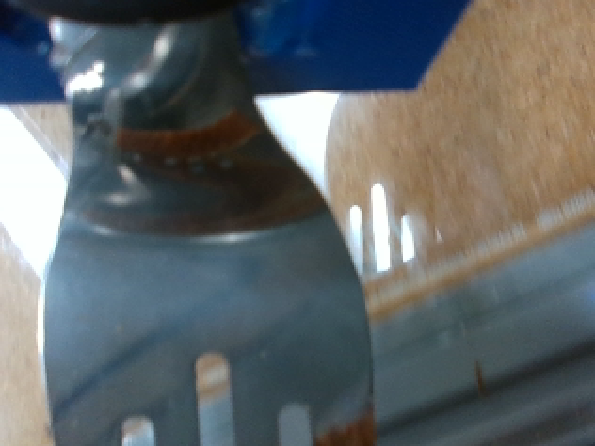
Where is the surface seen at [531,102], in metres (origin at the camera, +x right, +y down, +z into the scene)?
(0.076, -0.039, 0.186)

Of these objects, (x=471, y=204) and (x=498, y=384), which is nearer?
(x=498, y=384)

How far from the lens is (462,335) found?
13.9cm

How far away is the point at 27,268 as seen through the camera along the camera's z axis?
0.25 m

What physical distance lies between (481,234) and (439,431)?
85 mm

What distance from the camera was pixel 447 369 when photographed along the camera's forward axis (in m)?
0.14

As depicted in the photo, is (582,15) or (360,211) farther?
(360,211)

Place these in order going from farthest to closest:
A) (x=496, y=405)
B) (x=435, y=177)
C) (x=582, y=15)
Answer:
(x=435, y=177), (x=582, y=15), (x=496, y=405)

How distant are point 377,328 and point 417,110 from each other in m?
0.08

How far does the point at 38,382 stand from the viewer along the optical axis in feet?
0.86

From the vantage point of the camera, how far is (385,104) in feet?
0.64

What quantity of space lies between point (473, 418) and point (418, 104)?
0.339 ft

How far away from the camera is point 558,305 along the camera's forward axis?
13.2 cm

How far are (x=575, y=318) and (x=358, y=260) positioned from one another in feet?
0.31

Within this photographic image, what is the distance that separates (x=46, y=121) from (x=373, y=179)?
127 mm

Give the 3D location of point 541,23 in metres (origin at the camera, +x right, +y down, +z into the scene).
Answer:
(0.076, -0.062, 0.178)

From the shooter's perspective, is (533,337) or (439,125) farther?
(439,125)

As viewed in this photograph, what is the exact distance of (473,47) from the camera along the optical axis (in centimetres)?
18.4

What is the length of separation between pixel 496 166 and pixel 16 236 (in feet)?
0.63

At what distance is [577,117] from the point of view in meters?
0.18

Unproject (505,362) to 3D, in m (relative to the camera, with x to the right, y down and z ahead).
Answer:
(0.049, 0.033, 0.136)

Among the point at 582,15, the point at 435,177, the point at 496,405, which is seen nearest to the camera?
the point at 496,405

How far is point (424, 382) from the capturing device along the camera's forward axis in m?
0.14
